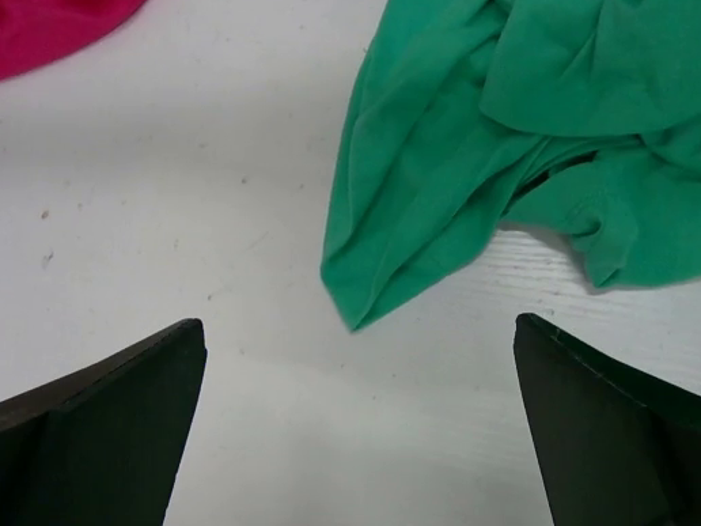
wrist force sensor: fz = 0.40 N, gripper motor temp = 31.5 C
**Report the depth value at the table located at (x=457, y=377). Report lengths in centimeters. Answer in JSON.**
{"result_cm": 23.5}

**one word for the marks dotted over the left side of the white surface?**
specks

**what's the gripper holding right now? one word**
nothing

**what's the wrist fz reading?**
The wrist fz reading is 0.40 N.

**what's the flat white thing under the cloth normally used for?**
putting things on

